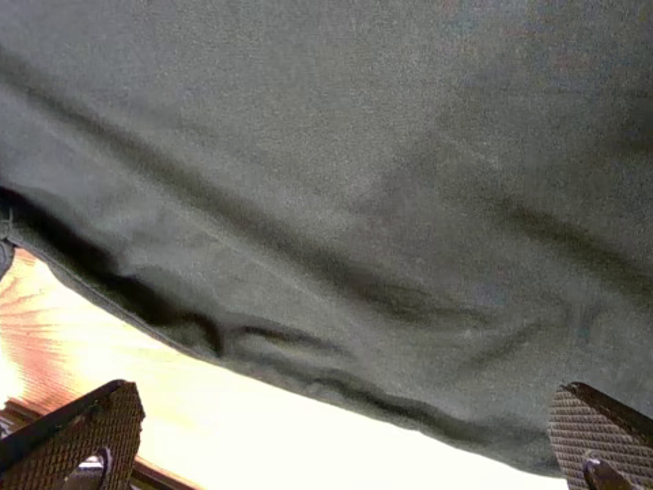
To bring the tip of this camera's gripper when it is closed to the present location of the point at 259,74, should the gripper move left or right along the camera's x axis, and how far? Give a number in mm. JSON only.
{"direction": "left", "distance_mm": 30}

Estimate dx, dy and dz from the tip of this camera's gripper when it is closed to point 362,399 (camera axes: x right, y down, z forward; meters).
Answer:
(0.015, 0.045, 0.131)

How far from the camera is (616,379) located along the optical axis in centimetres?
15.3

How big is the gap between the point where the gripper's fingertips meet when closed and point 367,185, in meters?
0.094

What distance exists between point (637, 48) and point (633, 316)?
8.3cm

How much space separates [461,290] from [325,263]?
2.38 inches

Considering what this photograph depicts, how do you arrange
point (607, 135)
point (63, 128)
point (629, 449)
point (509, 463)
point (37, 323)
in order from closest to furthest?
point (629, 449) → point (607, 135) → point (509, 463) → point (63, 128) → point (37, 323)

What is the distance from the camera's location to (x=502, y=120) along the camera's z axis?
5.29 inches

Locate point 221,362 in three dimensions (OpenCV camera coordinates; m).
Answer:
(-0.064, 0.072, 0.274)

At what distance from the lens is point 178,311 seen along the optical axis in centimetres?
27.2

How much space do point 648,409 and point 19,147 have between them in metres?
0.349

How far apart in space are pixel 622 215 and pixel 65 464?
15.0 cm

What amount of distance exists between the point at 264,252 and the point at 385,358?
7.5 centimetres

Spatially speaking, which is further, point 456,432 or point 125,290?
point 125,290

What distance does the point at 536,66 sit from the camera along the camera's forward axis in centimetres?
12.3

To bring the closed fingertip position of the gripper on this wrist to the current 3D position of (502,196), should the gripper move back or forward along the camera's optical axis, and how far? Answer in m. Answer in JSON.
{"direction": "forward", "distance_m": 0.050}

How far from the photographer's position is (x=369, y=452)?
24.4 centimetres

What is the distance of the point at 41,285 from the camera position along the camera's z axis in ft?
1.160

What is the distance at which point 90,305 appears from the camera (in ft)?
1.075

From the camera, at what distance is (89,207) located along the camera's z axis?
0.270m

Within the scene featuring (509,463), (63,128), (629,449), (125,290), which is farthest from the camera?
(125,290)

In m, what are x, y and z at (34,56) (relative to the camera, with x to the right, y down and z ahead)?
(-0.149, -0.097, 0.231)

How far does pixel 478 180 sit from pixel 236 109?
10.1 cm

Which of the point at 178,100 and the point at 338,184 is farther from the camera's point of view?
the point at 178,100

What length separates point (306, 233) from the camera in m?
0.195

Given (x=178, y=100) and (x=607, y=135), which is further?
(x=178, y=100)

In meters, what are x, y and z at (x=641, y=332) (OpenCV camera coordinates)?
(0.105, 0.029, 0.142)
